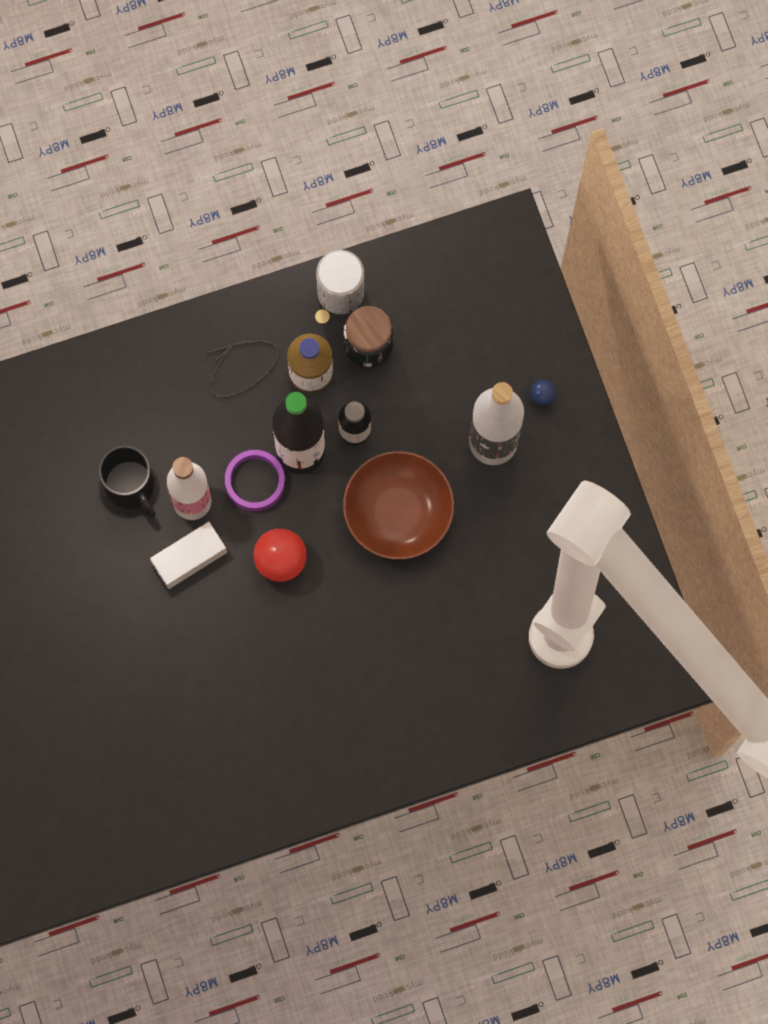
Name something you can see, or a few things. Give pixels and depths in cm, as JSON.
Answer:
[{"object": "can", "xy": [340, 282], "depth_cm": 437.4}, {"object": "ball", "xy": [543, 392], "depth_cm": 441.1}]

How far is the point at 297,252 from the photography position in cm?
541.5

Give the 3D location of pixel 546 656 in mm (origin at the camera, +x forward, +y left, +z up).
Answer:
(4326, -249, -221)

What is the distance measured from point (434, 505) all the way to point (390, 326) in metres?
0.29

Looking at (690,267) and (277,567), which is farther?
(690,267)

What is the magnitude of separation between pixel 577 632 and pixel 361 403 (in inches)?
20.27

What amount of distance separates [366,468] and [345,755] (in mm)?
446

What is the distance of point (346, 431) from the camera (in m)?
4.36

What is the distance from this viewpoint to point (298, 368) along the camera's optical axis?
4348 mm

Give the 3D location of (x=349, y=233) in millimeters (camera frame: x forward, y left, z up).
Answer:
(5424, 66, 534)

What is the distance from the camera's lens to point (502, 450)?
433.7 cm

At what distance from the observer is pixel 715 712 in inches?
197.43

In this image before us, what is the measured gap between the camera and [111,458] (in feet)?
14.30

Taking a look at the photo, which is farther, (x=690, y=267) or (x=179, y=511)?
(x=690, y=267)

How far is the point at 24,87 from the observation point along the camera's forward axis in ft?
17.99

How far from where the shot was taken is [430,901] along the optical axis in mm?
5150

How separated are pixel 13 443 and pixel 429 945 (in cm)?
131.7
